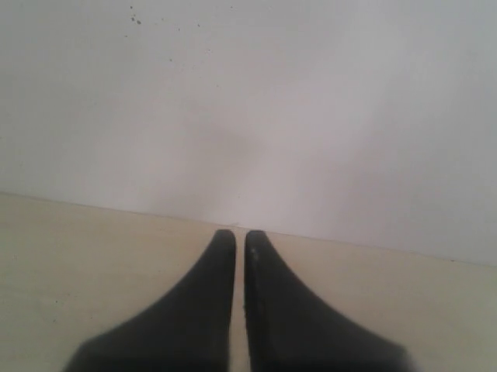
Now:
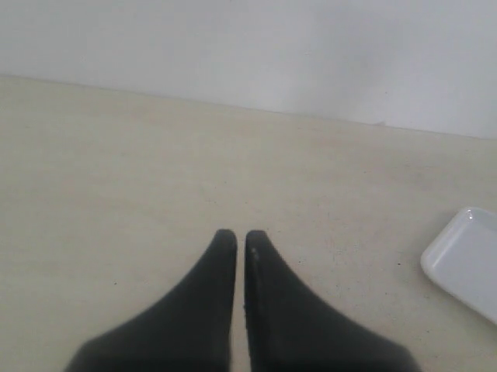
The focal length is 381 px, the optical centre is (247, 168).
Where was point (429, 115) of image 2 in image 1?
[281, 224]
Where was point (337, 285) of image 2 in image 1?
out of view
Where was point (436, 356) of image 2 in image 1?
out of view
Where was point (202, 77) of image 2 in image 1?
[63, 181]
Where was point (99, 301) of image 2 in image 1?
out of view
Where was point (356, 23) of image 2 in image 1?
[218, 144]
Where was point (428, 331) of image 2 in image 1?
out of view
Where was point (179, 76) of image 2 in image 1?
[36, 179]
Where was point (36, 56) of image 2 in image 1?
out of view
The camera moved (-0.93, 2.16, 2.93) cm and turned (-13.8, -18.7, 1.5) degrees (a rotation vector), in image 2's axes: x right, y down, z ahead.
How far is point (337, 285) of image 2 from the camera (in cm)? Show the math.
In image 1: out of view, so can't triangulate
Estimated depth ≈ 36.2 cm
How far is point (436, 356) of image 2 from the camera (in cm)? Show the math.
In image 1: out of view, so can't triangulate
Estimated depth ≈ 31.5 cm
